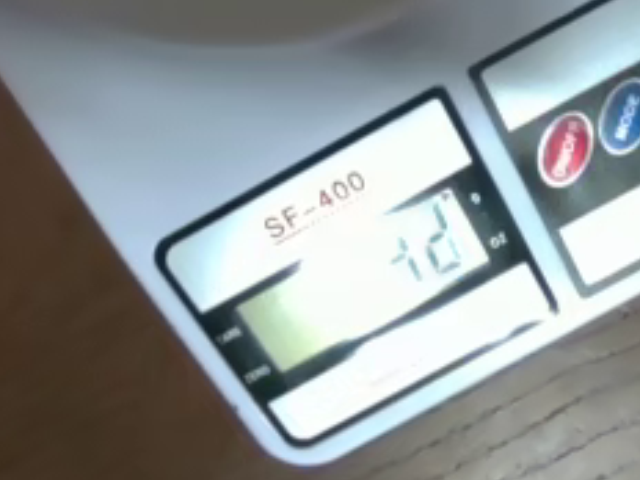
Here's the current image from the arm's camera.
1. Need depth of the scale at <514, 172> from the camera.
The depth is 0.184m.
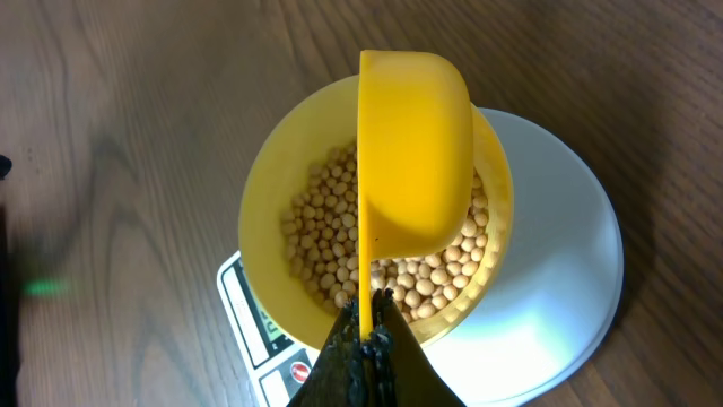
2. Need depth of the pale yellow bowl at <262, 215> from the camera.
The depth is 0.181m.
